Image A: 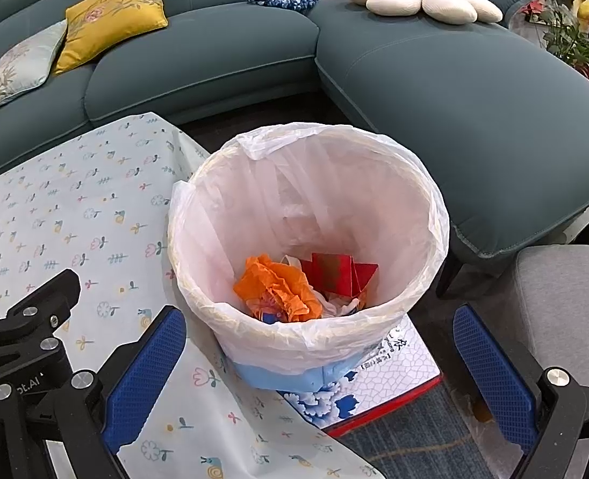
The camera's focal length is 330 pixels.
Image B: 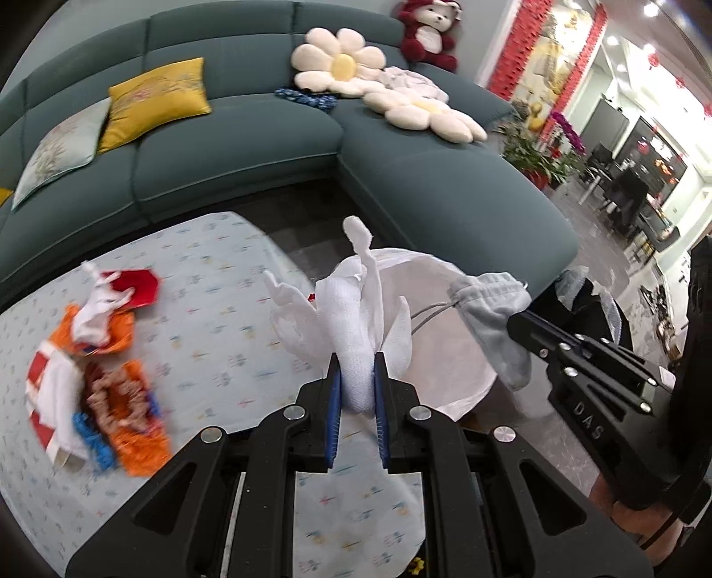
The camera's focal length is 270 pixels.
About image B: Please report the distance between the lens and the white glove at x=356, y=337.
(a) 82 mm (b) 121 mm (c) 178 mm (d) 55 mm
b
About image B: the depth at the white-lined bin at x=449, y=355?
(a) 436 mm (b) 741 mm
a
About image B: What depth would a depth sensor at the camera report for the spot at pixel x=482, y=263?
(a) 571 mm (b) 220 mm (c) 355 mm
a
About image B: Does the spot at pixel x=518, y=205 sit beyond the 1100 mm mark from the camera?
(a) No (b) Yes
a
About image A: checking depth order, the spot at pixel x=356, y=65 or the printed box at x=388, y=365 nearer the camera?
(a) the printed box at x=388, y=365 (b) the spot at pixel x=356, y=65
a
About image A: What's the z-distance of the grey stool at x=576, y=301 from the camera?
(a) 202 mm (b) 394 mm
b
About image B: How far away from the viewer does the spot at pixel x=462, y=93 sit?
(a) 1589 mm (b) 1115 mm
b
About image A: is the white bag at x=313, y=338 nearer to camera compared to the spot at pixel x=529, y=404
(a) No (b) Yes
a
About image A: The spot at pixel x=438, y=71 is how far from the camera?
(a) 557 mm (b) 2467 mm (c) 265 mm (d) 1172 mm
a
